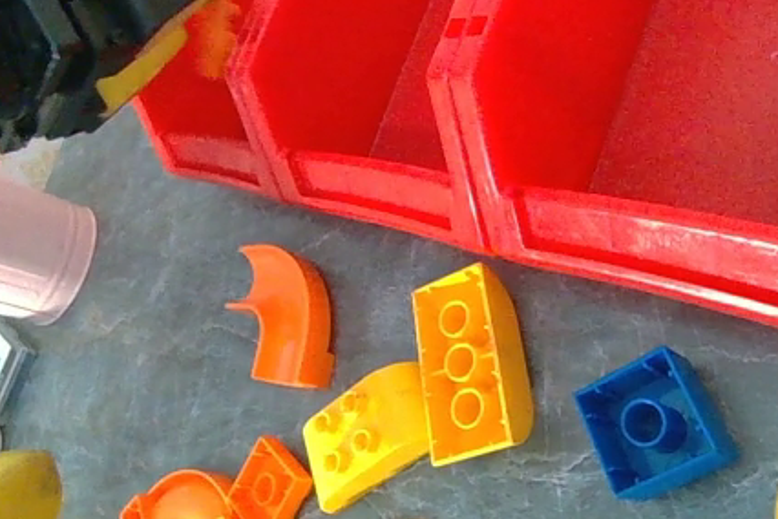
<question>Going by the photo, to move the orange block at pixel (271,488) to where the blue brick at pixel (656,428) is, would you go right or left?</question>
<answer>right</answer>
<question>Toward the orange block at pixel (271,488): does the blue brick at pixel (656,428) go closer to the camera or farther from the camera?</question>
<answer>farther</answer>
